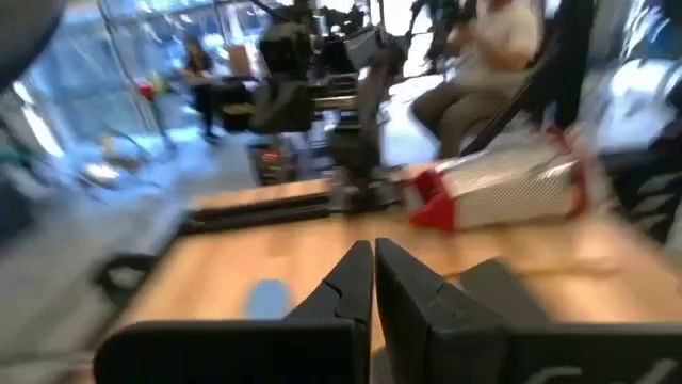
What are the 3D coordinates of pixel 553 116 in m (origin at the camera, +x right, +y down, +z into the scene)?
(0.356, -0.133, 0.580)

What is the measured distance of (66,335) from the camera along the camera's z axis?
1719mm

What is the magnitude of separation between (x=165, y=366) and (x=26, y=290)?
9.611 ft

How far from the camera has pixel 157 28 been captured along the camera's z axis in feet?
13.216

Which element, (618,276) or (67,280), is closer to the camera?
(618,276)

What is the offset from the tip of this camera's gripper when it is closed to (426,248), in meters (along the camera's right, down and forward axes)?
(0.116, 0.060, 0.411)

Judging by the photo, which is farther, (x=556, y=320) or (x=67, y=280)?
(x=67, y=280)

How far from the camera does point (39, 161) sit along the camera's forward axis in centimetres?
368.7

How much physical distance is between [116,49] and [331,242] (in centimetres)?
477.1

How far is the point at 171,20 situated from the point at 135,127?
1396 mm

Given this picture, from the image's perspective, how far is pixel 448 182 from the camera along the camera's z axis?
1.736ft

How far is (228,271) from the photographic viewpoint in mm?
547

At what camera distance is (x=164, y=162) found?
4.000 meters

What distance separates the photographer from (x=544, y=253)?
469 millimetres

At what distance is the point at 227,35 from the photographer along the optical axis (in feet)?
13.569

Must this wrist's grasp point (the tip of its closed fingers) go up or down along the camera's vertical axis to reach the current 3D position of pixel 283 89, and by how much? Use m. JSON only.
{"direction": "up", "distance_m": 0.139}

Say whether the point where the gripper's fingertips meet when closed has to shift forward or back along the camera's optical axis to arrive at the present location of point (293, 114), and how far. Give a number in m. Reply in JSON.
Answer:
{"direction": "forward", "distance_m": 0.276}

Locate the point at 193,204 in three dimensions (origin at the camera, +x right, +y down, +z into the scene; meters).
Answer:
(-0.344, 0.020, 0.791)

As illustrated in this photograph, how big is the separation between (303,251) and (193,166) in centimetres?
360.8

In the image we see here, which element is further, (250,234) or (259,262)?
(250,234)

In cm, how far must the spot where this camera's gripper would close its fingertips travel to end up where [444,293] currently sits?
4.2

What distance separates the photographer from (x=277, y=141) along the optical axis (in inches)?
77.29

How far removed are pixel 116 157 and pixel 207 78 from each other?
131.4 cm

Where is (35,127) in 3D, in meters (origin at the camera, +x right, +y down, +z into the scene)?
(-3.484, -0.770, 3.866)

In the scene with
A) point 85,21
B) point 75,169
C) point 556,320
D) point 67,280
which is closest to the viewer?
point 556,320

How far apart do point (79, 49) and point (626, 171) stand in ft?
17.244

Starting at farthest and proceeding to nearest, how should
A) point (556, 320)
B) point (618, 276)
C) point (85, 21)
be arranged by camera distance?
point (85, 21) → point (618, 276) → point (556, 320)
